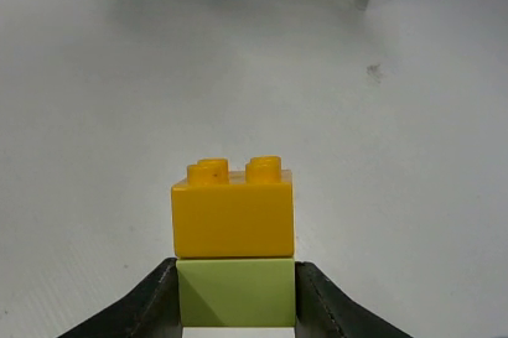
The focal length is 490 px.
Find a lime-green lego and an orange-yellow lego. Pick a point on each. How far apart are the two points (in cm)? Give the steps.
Lime-green lego: at (243, 291), depth ≈ 13.1 cm
Orange-yellow lego: at (229, 213), depth ≈ 12.7 cm
Gap in the image plane ≈ 2.1 cm
Depth gap = 13.1 − 12.7 = 0.4 cm
Distance = √(gap in the image plane² + depth gap²) = √(2.1² + 0.4²) = 2.1 cm
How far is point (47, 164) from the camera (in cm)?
33.0
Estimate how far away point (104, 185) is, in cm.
32.6
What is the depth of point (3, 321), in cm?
28.1
